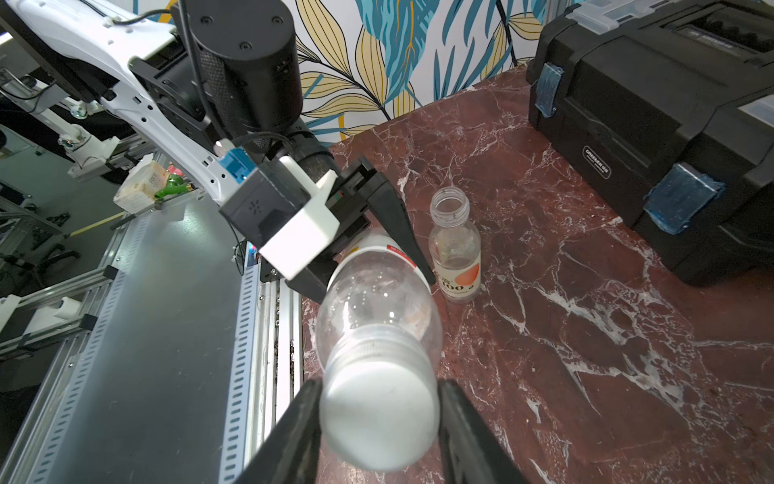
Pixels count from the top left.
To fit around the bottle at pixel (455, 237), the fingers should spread 0.061 m.
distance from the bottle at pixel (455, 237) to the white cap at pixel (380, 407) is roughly 0.247 m
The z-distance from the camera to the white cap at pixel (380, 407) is 0.083 m.
